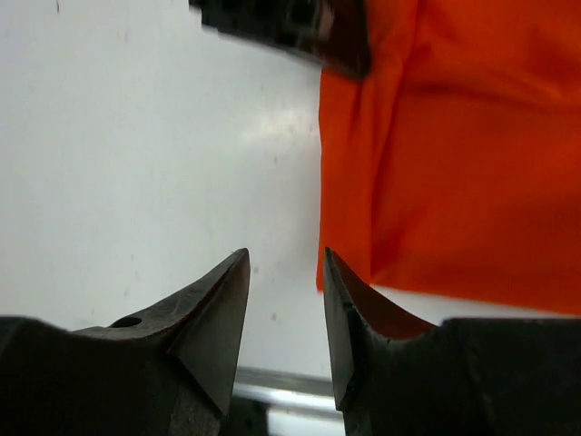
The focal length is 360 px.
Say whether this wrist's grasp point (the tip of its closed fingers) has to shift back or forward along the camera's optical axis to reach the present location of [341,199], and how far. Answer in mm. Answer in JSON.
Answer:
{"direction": "forward", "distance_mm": 87}

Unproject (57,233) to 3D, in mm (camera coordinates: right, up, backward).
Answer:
(-230, -17, -338)

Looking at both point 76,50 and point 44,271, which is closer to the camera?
point 76,50

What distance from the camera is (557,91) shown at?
19.0cm

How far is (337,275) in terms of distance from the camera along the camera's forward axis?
0.113m

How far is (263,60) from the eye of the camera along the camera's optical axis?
24.5cm

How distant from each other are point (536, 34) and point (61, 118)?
36.2cm

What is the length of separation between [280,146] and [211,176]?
0.197 ft

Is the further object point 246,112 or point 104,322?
point 104,322

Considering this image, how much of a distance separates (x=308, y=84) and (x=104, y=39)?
0.587 feet

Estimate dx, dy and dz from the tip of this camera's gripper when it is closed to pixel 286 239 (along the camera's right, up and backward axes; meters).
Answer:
(-0.003, 0.002, -0.109)

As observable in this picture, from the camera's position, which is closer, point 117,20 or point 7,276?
point 117,20

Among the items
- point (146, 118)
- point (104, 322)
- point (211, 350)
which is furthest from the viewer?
point (104, 322)

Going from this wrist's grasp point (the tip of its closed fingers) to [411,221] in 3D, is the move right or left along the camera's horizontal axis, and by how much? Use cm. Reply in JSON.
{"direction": "right", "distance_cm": 7.7}

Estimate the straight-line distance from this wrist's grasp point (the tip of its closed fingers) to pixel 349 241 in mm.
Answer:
96

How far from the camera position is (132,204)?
0.302 m

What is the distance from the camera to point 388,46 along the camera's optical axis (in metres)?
0.211

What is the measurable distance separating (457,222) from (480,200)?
0.060 ft

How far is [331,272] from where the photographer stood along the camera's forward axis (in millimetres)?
119

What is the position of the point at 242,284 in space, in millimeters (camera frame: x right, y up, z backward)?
(-21, -26, -135)

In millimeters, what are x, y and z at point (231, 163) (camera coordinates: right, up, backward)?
(-49, 39, -265)

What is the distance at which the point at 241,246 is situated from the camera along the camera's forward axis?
271mm

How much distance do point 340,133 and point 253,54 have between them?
0.279 feet

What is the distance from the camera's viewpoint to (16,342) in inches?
1.32

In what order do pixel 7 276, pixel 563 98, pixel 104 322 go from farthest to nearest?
pixel 7 276, pixel 104 322, pixel 563 98

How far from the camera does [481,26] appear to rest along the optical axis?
0.197 meters

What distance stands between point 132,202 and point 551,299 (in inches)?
12.19
